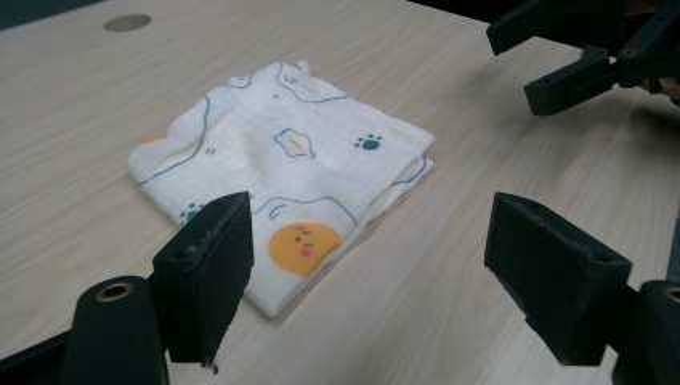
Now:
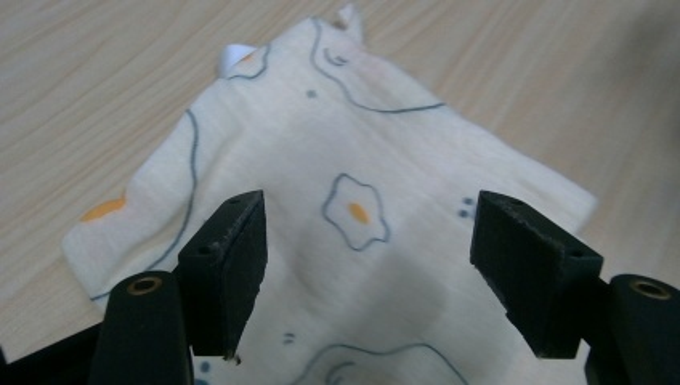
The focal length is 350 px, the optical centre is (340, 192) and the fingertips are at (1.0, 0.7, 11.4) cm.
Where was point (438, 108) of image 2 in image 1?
[346, 97]
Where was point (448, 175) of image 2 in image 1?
[349, 127]
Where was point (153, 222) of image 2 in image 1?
[181, 144]
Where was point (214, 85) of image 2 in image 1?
[220, 88]
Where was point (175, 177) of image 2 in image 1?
[195, 123]
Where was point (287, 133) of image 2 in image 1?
[259, 112]
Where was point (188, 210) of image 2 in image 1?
[200, 142]
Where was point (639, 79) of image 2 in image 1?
[476, 98]
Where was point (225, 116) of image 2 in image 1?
[225, 101]
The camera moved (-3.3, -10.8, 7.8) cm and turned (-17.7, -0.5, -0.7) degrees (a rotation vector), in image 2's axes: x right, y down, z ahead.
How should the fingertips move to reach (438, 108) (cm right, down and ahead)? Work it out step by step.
In image 1: (346, 97)
Lens distortion: small
With the camera's turn undone = (346, 97) rotated by (17.7, 0.5, 0.7) degrees = (352, -34)
Shift in y = -34 - 108 = -142 px
Pixels from centre = -34 - 192 = -226 px
Depth = (focal length × move down - pixels from centre × move ahead) / shift = (350 × (-10.8) - (-226) × 7.8) / (-142) = (-3780 - (-1762.8)) / (-142) = -2017.2 / (-142) = 14.2 cm
Right of the camera = (x - centre x) × depth / focal length = (438 - 340) × 14.2 / 350 = 4.0 cm
Down from the camera = (y - centre y) × depth / focal length = (108 - 192) × 14.2 / 350 = -3.4 cm
From the fingertips = (right, down, depth) - fingertips = (4.0, -3.4, 14.2) - (1.0, 0.7, 11.4) = (3.0, -4.1, 2.8) cm
Between the fingers? no
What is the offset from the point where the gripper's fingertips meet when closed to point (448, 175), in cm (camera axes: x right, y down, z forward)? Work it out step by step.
In image 1: (349, 127)
Lens distortion: small
With the camera's turn undone = (349, 127) rotated by (17.7, 0.5, 0.7) degrees = (355, 4)
Shift in y = 4 - 175 = -171 px
Pixels from centre = 4 - 192 = -188 px
Depth = (focal length × move down - pixels from centre × move ahead) / shift = (350 × (-10.8) - (-188) × 7.8) / (-171) = (-3780 - (-1466.4)) / (-171) = -2313.6 / (-171) = 13.5 cm
Right of the camera = (x - centre x) × depth / focal length = (448 - 340) × 13.5 / 350 = 4.2 cm
Down from the camera = (y - centre y) × depth / focal length = (175 - 192) × 13.5 / 350 = -0.7 cm
From the fingertips = (right, down, depth) - fingertips = (4.2, -0.7, 13.5) - (1.0, 0.7, 11.4) = (3.2, -1.4, 2.1) cm
Between the fingers? no
